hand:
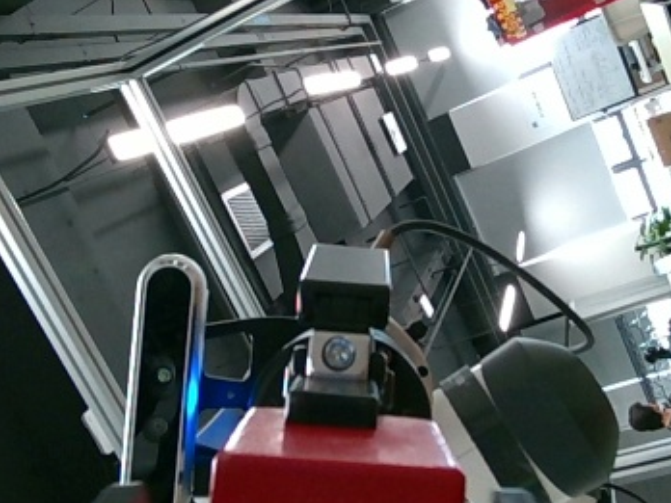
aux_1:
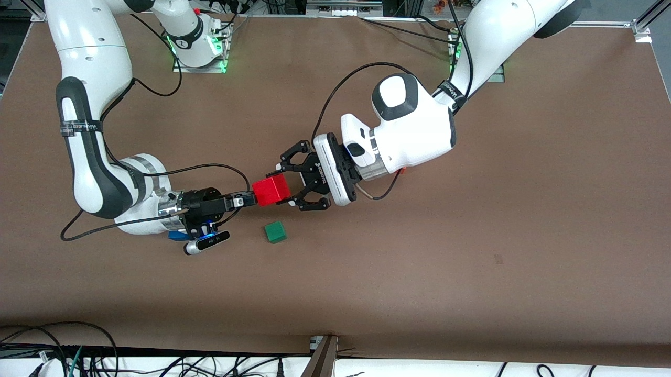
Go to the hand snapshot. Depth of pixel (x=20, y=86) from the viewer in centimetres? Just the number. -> 127.5
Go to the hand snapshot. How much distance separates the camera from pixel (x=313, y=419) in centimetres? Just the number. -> 15.6
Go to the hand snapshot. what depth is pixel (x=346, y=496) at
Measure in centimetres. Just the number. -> 13.6
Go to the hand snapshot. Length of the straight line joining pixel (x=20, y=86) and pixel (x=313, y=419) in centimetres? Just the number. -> 127.6
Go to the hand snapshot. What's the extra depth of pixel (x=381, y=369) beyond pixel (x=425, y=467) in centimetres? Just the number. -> 3.3
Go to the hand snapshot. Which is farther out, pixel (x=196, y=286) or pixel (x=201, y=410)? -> pixel (x=201, y=410)
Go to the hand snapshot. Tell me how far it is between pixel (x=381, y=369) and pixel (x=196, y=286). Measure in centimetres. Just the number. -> 6.7
